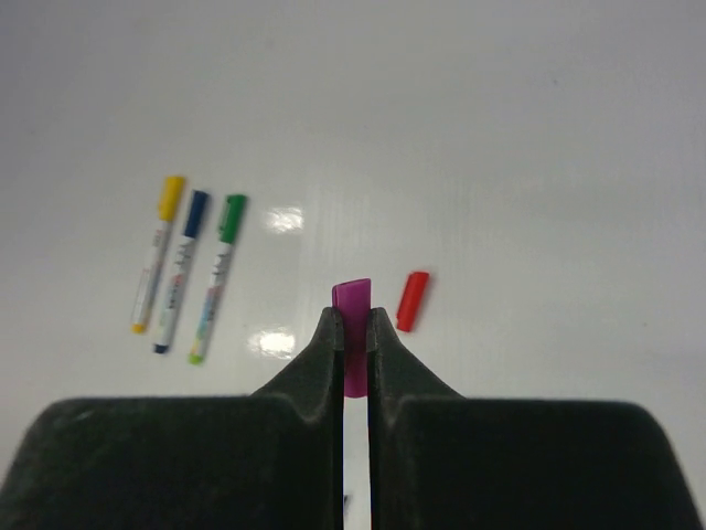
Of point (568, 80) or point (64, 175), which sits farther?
point (64, 175)

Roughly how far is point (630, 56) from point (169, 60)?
1.365ft

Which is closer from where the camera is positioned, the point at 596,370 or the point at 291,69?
the point at 596,370

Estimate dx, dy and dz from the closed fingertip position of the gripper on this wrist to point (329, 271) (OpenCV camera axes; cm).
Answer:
(-2.2, -1.6, 18.1)

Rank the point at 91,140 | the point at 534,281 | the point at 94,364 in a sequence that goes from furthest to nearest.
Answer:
the point at 91,140 → the point at 94,364 → the point at 534,281

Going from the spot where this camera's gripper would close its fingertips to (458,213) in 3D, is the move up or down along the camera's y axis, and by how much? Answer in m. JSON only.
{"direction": "up", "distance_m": 0.056}

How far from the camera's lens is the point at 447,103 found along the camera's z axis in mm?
320

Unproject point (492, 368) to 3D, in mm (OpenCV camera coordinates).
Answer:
(84, 62, 275)

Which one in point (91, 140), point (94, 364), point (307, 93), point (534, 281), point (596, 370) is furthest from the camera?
point (91, 140)

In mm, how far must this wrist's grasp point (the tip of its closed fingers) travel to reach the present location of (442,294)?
157

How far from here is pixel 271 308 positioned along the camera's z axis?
34.3cm

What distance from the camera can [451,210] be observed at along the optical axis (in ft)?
1.00

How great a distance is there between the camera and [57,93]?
505 mm

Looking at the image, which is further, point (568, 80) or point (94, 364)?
point (94, 364)

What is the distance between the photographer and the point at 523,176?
11.42 inches

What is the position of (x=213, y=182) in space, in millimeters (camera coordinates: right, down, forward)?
(-132, -79, 390)

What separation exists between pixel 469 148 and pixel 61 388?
430mm

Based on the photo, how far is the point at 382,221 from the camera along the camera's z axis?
0.32 metres

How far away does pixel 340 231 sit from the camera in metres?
0.33

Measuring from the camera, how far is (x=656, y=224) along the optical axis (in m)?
0.26

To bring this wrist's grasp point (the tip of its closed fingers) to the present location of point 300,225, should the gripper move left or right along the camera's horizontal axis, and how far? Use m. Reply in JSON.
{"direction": "left", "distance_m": 0.047}

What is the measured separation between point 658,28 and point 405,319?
0.816ft

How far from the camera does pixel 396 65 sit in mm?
343

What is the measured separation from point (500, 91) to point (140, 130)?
351 mm

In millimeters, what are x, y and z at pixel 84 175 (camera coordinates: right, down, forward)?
(-296, -103, 459)

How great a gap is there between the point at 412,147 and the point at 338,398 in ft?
0.91

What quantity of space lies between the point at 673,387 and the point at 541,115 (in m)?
0.19
